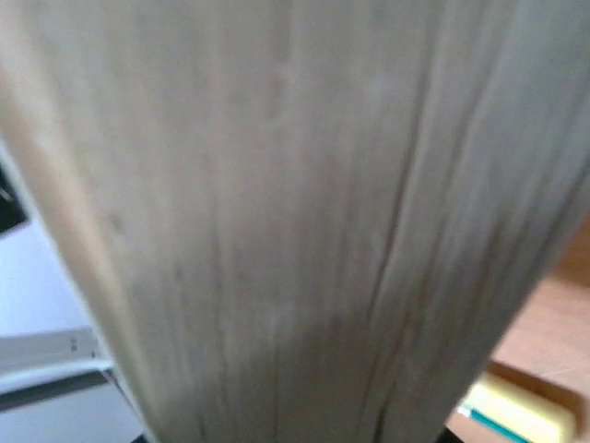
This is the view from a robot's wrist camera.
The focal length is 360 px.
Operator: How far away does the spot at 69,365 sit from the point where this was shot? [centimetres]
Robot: 47 cm
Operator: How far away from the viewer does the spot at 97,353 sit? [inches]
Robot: 20 in
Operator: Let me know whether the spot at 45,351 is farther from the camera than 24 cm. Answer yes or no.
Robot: Yes
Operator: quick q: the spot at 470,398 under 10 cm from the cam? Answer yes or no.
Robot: No
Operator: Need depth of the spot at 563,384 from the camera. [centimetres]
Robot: 19 cm
